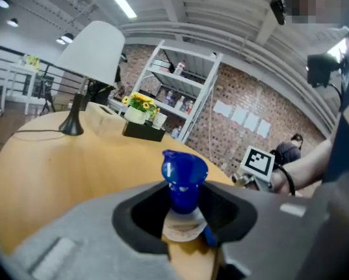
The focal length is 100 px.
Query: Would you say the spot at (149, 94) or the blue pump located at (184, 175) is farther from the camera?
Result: the spot at (149, 94)
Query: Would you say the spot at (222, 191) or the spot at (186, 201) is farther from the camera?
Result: the spot at (186, 201)
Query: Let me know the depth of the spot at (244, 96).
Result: 1.40 metres
